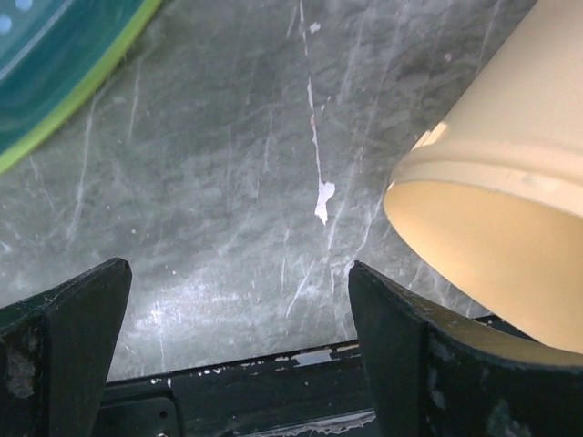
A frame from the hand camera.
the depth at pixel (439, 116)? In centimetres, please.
Approximately 33.3cm.

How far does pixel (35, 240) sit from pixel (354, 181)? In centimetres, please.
Straight line: 25.1cm.

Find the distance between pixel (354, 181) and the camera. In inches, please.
Somewhere near 12.8in.

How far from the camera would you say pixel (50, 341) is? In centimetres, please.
That's 8.6cm.

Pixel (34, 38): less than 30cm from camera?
Yes.

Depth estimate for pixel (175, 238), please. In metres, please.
The depth is 0.299m.

